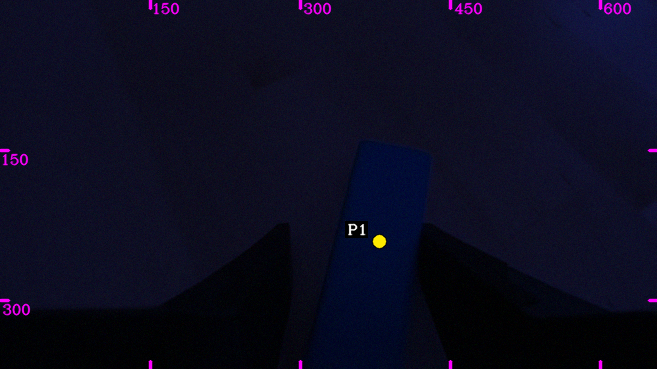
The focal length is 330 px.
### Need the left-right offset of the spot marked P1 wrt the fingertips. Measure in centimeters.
Right: 0.4 centimetres

